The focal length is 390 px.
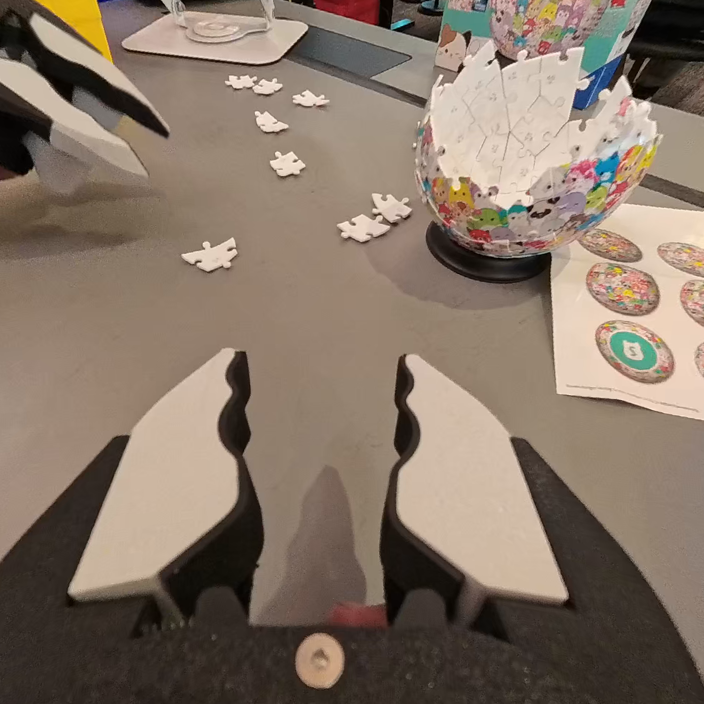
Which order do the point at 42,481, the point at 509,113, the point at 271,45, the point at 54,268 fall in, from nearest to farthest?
1. the point at 42,481
2. the point at 54,268
3. the point at 509,113
4. the point at 271,45

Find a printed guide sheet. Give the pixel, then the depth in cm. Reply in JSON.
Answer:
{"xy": [672, 320], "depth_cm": 26.7}

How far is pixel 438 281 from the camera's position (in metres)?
0.29

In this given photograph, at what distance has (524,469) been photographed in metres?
0.08

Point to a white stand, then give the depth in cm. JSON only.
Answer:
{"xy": [213, 38], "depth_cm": 55.8}

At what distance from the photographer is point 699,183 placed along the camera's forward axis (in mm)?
380

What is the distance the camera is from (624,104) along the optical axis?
26.6 cm

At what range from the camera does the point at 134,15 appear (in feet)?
2.11

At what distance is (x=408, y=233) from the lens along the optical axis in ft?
1.05

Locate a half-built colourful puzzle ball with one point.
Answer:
(535,178)

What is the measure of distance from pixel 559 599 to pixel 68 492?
8.8 centimetres

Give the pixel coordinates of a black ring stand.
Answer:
(485, 263)

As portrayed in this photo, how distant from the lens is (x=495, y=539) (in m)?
0.07

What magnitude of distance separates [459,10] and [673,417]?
0.50 meters

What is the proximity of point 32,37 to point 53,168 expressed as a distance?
0.08 metres

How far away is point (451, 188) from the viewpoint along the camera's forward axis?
23.9 cm

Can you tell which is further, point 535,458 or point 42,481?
point 42,481

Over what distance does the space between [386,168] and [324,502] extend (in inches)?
12.29

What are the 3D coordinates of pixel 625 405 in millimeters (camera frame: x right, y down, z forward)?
(150, 31, 227)

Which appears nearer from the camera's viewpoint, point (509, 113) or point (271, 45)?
point (509, 113)

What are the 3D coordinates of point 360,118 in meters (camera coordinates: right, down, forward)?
(0.007, -0.243, 0.443)
